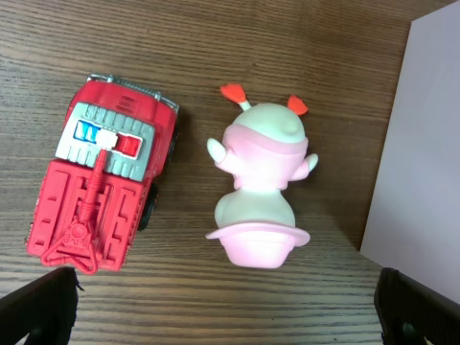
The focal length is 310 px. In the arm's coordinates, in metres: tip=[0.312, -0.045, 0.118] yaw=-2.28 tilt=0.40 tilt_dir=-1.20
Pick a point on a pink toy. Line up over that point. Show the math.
Pink toy: pixel (259, 153)
Going straight down, the gripper lands at: (191, 201)
Offset right in the picture ≈ 0.038 m
Offset up in the picture ≈ 0.036 m
Picture right, in the arm's axes = (cos(yaw), sin(yaw)) = (cos(-2.28), sin(-2.28)) = (-0.651, -0.759)
Picture up, in the arm's axes = (-sin(yaw), cos(yaw)) = (0.759, -0.651)
Move = offset right × picture right + offset up × picture up = 0.038 × (-0.651, -0.759) + 0.036 × (0.759, -0.651) = (0.003, -0.052) m
Target = tip + move = (0.312, -0.045) + (0.003, -0.052) = (0.315, -0.097) m
Distance to move = √(0.003² + (-0.052)²) = 0.052 m
Already lined up (within 0.02 m)? 0.052 ≥ 0.02, so no
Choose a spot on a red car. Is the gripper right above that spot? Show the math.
Red car: pixel (99, 191)
Going straight down, the gripper lands at: (191, 201)
Offset right in the picture ≈ -0.048 m
Offset up in the picture ≈ 0.019 m
Picture right, in the arm's axes = (cos(yaw), sin(yaw)) = (cos(-2.28), sin(-2.28)) = (-0.651, -0.759)
Picture up, in the arm's axes = (-sin(yaw), cos(yaw)) = (0.759, -0.651)
Move = offset right × picture right + offset up × picture up = -0.048 × (-0.651, -0.759) + 0.019 × (0.759, -0.651) = (0.046, 0.024) m
Target = tip + move = (0.312, -0.045) + (0.046, 0.024) = (0.358, -0.021) m
Distance to move = √(0.046² + 0.024²) = 0.052 m
Lined up (within 0.02 m)? 0.052 ≥ 0.02, so no
